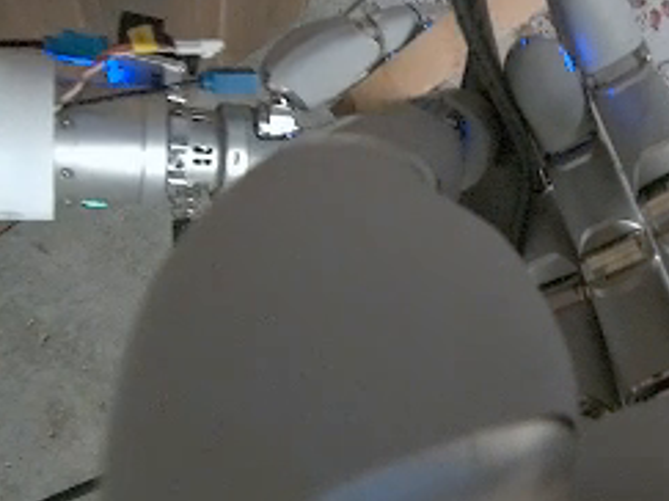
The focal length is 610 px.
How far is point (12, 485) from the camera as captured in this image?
77.3cm

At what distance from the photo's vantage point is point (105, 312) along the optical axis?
82.4 centimetres

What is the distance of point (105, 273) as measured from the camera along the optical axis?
0.837 meters

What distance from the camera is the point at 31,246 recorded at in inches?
33.32

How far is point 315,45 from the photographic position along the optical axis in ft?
1.144

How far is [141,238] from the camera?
0.852 meters

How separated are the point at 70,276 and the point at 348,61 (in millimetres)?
579

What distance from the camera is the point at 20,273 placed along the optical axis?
0.836 metres

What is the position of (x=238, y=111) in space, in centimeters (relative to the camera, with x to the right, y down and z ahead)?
(-4.6, -6.8, 35.3)

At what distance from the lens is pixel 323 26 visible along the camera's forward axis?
0.356m

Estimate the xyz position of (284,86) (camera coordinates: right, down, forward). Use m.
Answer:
(-0.023, -0.081, 0.350)

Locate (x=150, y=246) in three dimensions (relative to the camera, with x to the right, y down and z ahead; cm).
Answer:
(-20.6, -0.6, 84.9)

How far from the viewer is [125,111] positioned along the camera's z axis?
1.107 ft
